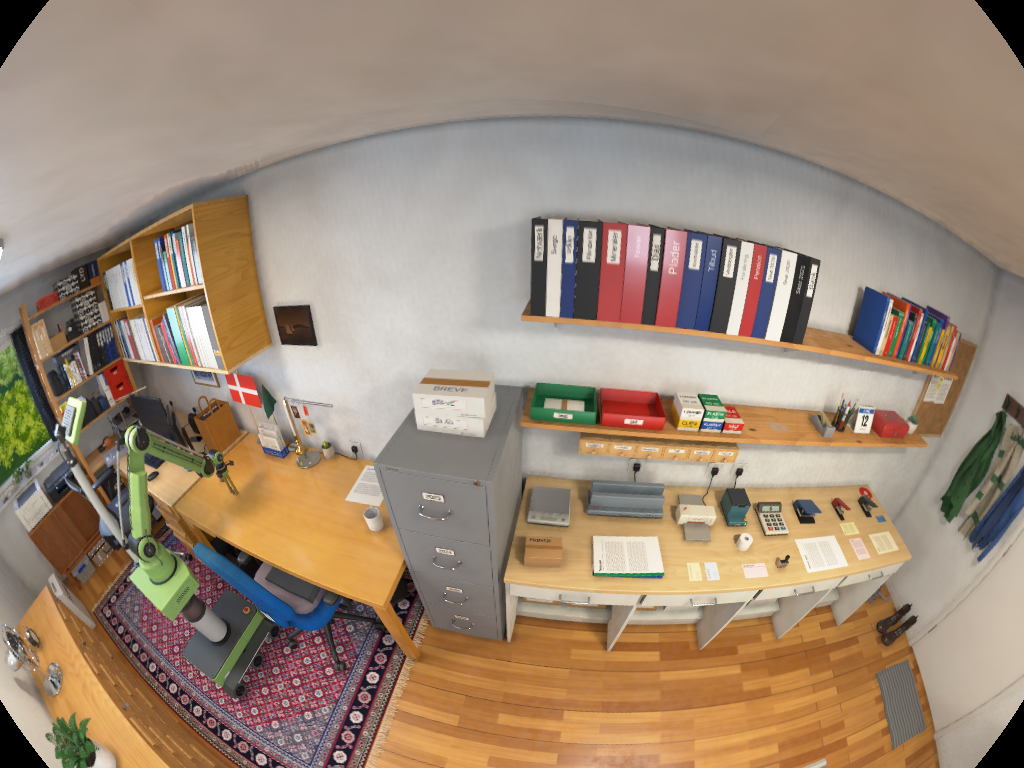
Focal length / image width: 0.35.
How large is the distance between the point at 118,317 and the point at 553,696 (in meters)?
4.042

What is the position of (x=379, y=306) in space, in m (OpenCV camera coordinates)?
(-0.604, -0.354, 1.554)

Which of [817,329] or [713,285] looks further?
[817,329]

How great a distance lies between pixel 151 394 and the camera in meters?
2.449

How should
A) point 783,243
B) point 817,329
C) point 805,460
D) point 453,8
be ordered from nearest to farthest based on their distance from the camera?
point 453,8 < point 783,243 < point 817,329 < point 805,460

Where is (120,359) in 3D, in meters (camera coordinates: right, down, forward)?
(-3.488, -0.218, 1.860)

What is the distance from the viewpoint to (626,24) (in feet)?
1.210

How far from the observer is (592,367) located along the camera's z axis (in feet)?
4.968

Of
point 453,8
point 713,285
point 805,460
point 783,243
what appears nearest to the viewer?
point 453,8

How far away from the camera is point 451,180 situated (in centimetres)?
124.3

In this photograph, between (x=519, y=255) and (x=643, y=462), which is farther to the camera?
(x=643, y=462)

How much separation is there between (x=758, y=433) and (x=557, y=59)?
1469 millimetres

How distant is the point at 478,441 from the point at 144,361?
2.583 meters

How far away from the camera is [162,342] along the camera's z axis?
1.517 metres

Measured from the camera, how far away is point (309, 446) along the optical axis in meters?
2.117

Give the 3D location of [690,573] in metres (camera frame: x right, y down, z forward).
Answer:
(0.750, 0.796, 1.252)

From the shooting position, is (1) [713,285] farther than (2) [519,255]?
No

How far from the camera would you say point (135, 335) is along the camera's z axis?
157.3 centimetres

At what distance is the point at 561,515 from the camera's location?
5.122ft

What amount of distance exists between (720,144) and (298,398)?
2474 millimetres

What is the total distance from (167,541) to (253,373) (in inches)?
76.33

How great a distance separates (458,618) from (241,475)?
5.210 ft

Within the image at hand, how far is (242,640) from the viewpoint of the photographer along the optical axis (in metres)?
1.282
